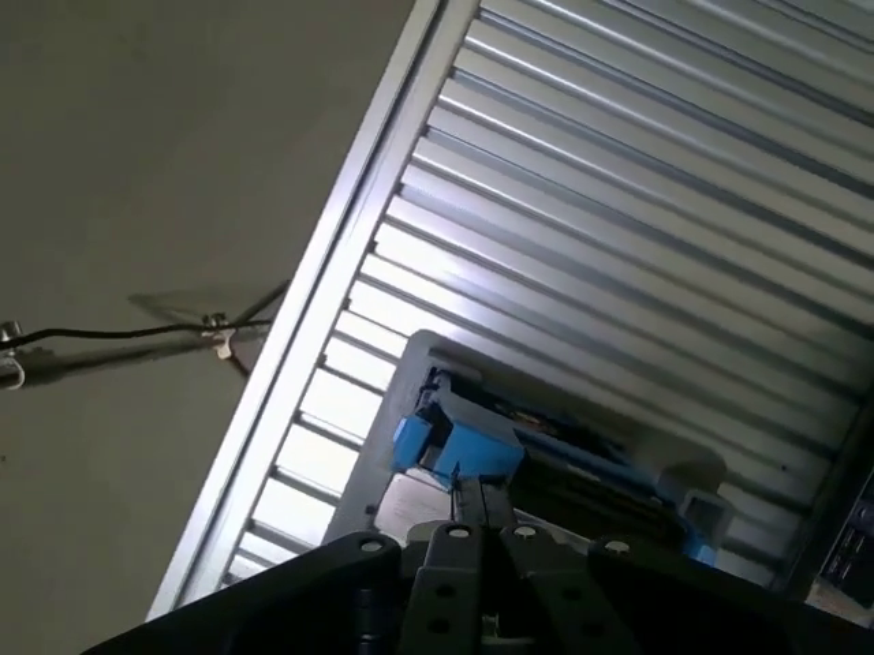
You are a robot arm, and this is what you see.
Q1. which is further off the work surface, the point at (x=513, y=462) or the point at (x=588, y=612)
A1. point at (x=588, y=612)

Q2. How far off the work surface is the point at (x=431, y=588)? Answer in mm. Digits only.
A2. 256

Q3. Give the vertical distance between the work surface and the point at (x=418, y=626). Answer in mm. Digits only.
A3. 266

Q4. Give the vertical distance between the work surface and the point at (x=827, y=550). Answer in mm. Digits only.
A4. 18

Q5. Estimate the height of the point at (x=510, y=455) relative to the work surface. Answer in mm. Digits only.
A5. 157

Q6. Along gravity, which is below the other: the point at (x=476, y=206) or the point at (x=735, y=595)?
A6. point at (x=476, y=206)

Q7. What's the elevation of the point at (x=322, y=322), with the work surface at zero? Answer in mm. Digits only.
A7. 0

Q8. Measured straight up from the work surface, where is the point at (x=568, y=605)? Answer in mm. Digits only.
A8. 261

